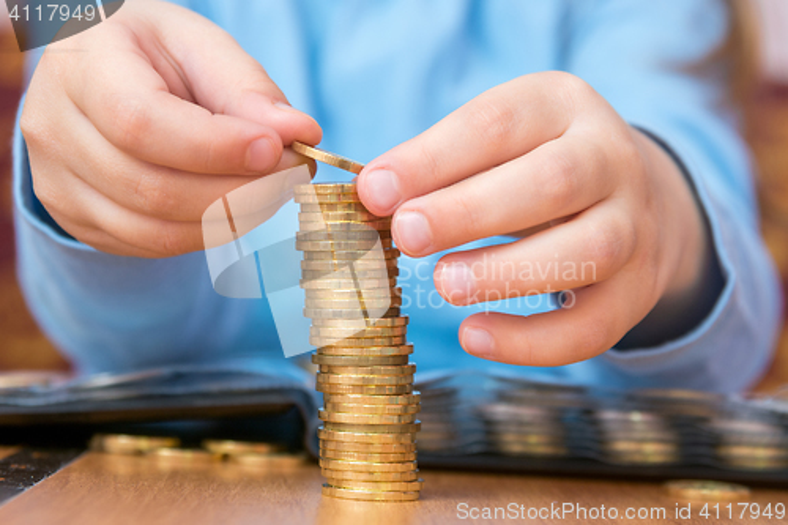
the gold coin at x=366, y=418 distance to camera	9 inches
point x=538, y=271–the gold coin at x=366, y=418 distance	2 inches
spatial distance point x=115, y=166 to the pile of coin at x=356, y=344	3 inches
